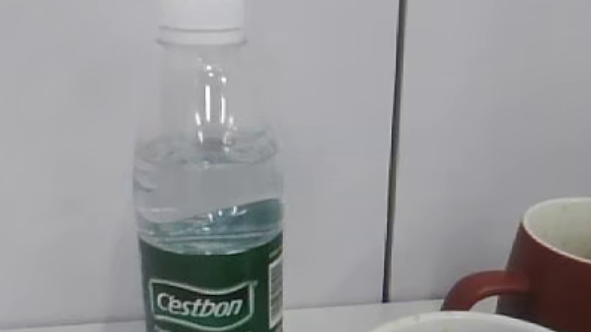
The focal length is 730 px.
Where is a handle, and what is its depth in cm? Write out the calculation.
Location: (492, 283)
Endpoints: (446, 297), (525, 278)
Span in pixels = sqrt((525 - 446)^2 + (297 - 278)^2) = 81 px
True span ≈ 3.3 cm
Distance = focal length * true span / span in pixels = 730 * 3.3 / 81 = 29.7 cm
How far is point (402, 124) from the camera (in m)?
0.38
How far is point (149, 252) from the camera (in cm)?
29.1
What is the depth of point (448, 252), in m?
0.42
